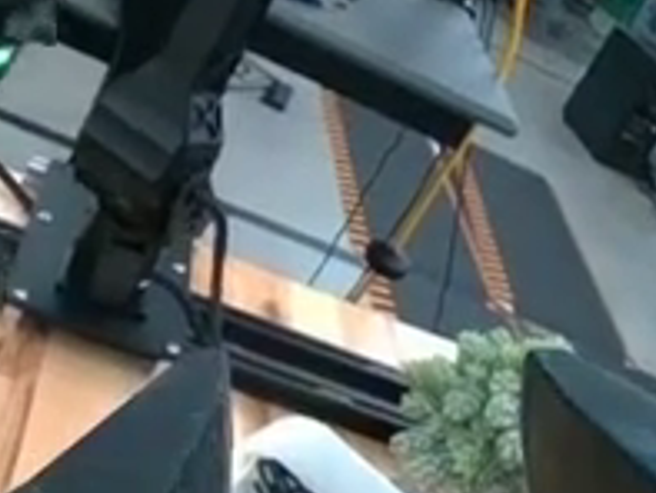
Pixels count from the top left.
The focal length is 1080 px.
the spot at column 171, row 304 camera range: 76 cm
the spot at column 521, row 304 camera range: 322 cm
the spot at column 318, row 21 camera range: 111 cm
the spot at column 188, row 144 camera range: 66 cm
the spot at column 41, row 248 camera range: 74 cm
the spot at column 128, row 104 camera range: 66 cm
